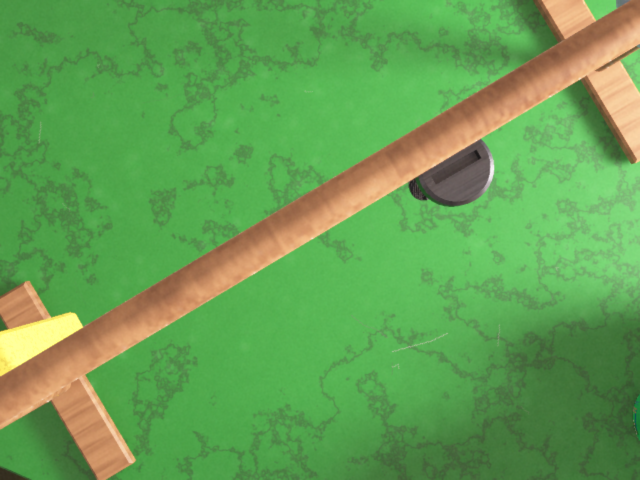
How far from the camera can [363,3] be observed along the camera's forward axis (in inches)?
24.14

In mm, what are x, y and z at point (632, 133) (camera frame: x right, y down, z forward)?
(236, -81, 600)

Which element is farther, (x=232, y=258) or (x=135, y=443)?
(x=135, y=443)

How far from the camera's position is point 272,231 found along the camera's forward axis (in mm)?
271

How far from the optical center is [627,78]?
23.65 inches

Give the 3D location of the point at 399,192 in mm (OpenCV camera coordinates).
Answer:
(61, -37, 612)

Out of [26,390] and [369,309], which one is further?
[369,309]

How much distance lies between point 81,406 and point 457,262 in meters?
0.306

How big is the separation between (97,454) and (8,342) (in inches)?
10.22

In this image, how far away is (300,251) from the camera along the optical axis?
24.10 inches

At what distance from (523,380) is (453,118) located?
388 millimetres

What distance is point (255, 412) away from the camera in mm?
612

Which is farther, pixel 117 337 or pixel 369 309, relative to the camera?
pixel 369 309

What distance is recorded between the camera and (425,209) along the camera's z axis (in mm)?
612

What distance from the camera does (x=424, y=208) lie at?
61.2 centimetres

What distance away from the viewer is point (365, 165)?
0.895ft

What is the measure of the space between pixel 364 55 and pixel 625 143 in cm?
20.9

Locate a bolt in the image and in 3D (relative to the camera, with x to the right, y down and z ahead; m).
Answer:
[456, 177], at (0.054, -0.025, 0.313)
